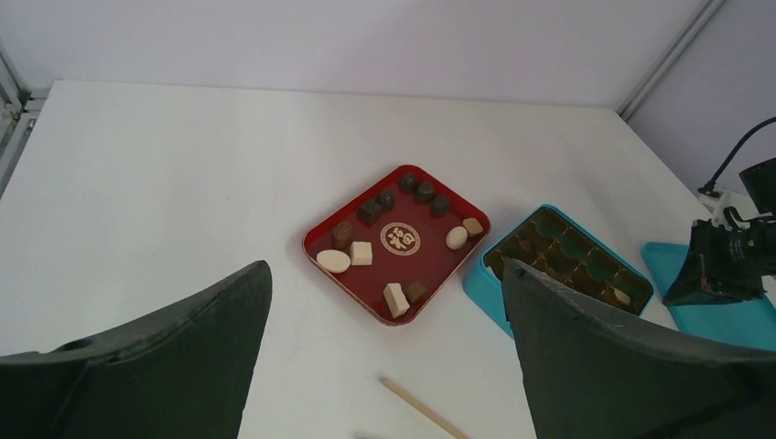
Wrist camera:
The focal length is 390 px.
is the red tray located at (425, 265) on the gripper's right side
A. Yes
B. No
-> A. Yes
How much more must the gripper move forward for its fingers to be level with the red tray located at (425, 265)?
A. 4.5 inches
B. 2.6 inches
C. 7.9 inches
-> C. 7.9 inches
